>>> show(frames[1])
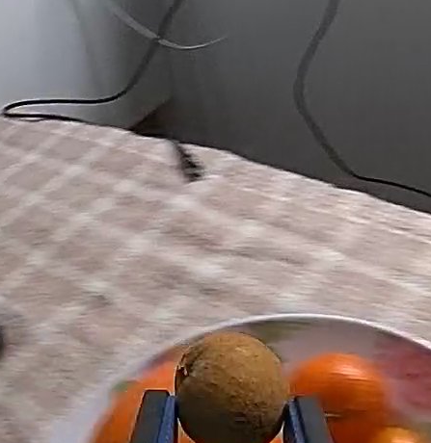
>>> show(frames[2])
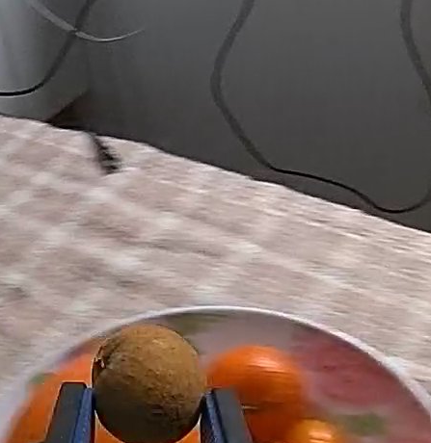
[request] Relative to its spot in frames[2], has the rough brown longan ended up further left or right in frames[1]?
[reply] Right
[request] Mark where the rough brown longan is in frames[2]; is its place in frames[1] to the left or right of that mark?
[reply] Right
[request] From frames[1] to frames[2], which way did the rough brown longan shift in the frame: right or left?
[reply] Left
